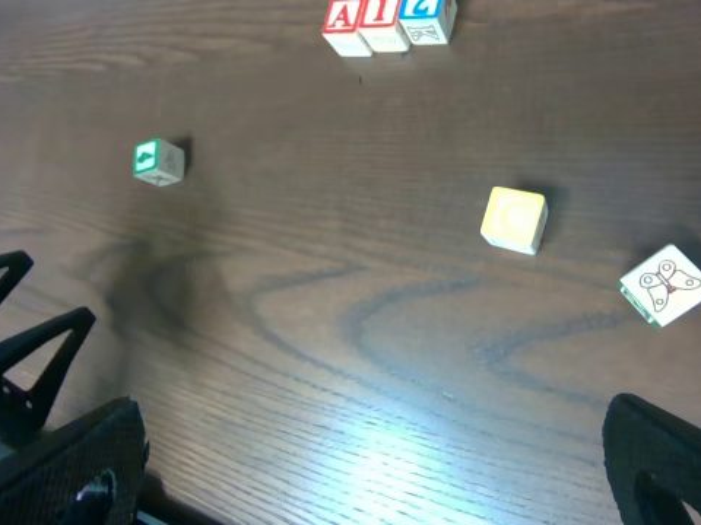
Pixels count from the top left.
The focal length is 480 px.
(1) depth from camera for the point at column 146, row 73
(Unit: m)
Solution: 0.477 metres.
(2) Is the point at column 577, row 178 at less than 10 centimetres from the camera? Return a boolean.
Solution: False
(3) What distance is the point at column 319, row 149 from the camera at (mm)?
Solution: 365 millimetres.
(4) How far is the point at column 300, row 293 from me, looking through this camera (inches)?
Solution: 13.8 inches.
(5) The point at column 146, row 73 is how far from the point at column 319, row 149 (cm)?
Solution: 23.5 centimetres.
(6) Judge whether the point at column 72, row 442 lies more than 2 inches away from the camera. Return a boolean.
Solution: True
